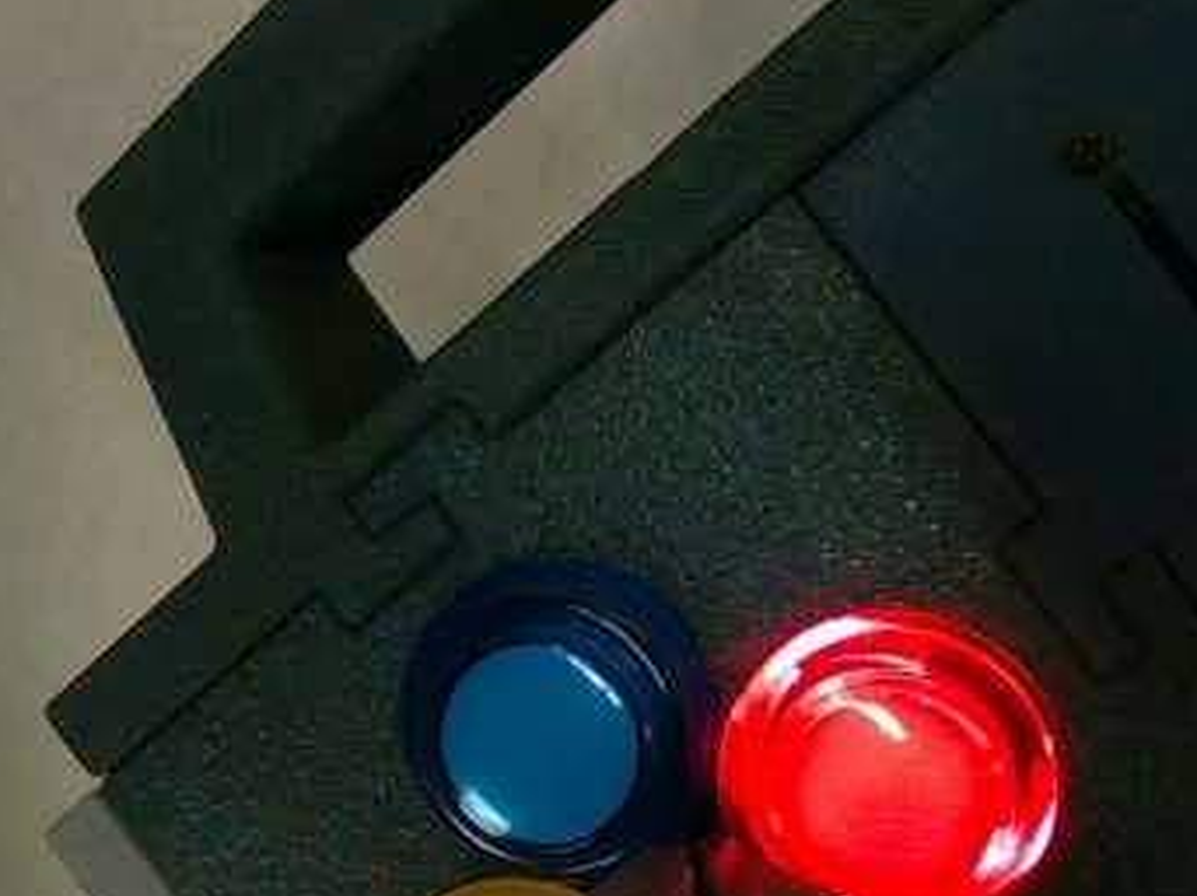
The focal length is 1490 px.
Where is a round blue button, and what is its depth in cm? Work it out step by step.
Pixel: (533, 733)
Edge pixels: (540, 645), (540, 845)
Apparent span = 845 - 645 = 200 px
Physical span ≈ 2.0 cm
Depth = focal length · physical span / apparent span = 1490 · 2.0 / 200 = 14.9 cm
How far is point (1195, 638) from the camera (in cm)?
13.3
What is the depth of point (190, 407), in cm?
15.6
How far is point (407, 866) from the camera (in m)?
0.159
